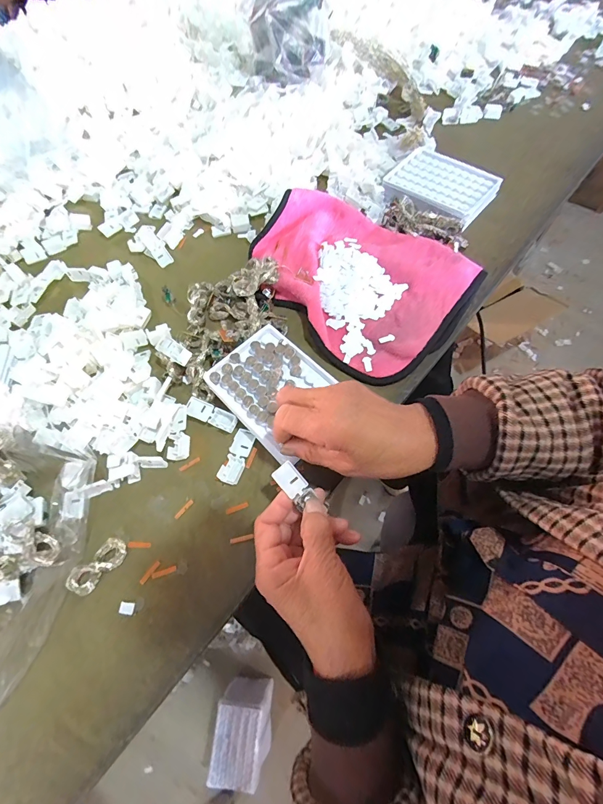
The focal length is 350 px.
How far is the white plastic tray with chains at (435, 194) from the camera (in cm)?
47.9
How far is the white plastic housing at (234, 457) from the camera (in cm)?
35.3
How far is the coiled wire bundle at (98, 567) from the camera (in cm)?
31.3
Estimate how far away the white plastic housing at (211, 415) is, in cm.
37.1
